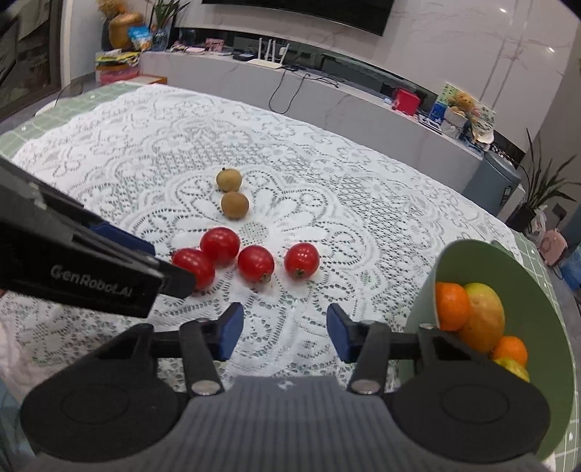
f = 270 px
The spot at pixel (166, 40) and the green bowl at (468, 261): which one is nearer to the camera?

the green bowl at (468, 261)

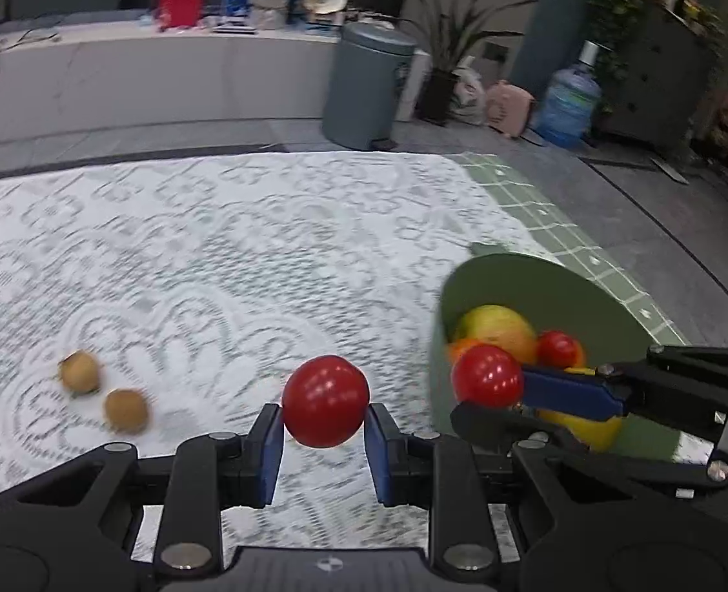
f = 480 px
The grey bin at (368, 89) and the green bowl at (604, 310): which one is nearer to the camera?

the green bowl

